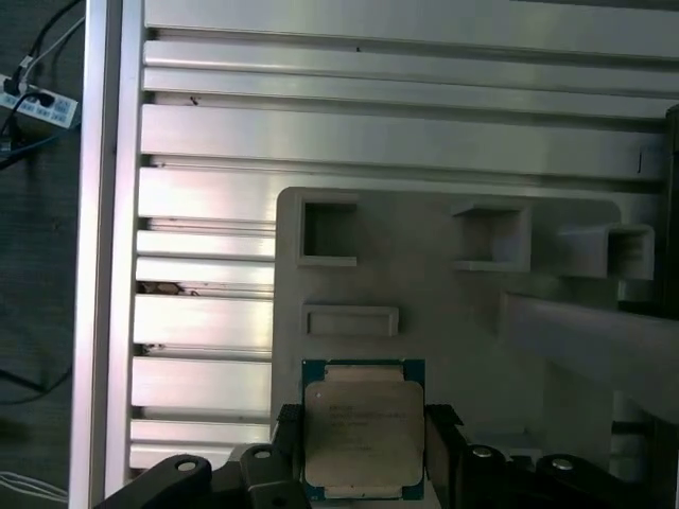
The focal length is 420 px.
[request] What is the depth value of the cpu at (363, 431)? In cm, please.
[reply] 14.9 cm
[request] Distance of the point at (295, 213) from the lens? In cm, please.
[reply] 22.4 cm
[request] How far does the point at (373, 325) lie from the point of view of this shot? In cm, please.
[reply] 24.9 cm
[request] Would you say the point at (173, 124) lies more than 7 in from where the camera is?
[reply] yes
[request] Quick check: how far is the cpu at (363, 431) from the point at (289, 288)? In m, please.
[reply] 0.124 m
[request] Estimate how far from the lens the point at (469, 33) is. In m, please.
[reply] 0.267 m
